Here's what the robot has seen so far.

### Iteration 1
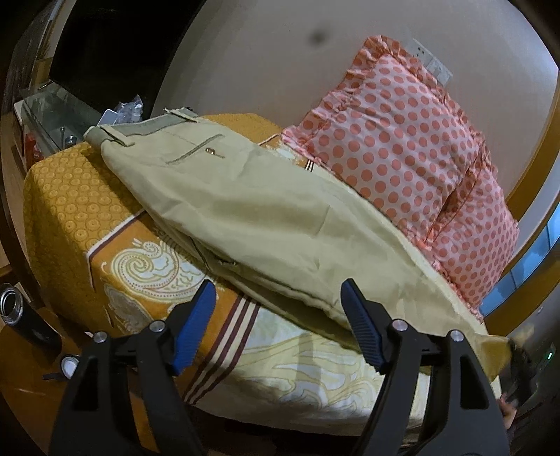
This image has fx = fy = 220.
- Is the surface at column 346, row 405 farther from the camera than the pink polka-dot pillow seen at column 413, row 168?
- No.
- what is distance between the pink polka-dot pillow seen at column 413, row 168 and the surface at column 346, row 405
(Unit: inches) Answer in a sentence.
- It's about 20.8 inches.

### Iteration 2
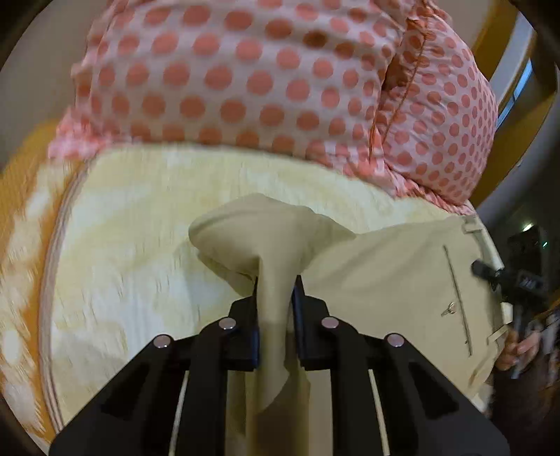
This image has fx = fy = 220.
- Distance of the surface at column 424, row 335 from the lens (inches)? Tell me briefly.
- 5.3 inches.
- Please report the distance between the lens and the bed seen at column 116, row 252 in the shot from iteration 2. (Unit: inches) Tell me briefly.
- Around 5.0 inches.
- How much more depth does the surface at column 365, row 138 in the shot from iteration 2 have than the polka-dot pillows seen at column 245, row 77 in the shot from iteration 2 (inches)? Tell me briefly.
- By about 4.0 inches.
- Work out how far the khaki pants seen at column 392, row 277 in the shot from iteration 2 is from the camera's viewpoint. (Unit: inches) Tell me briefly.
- Looks like 6.4 inches.
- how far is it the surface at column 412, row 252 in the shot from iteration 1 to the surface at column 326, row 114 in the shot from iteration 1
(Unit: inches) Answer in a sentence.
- I get 15.9 inches.
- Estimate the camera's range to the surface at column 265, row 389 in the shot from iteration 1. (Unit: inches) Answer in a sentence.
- It's 3.9 inches away.
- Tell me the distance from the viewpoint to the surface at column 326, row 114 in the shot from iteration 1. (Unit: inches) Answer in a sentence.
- That's 19.4 inches.
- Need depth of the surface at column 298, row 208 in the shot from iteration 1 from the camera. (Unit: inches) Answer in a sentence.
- The camera is 8.2 inches from the surface at column 298, row 208 in the shot from iteration 1.
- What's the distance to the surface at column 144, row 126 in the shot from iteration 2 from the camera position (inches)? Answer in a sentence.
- The surface at column 144, row 126 in the shot from iteration 2 sits about 7.4 inches away.
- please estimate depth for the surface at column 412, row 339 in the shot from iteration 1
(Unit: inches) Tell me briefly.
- Maybe 2.4 inches.
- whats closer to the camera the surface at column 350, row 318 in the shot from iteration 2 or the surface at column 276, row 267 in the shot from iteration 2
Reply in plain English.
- Closer: the surface at column 276, row 267 in the shot from iteration 2
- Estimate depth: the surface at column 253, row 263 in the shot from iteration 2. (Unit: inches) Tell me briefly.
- 4.8 inches.
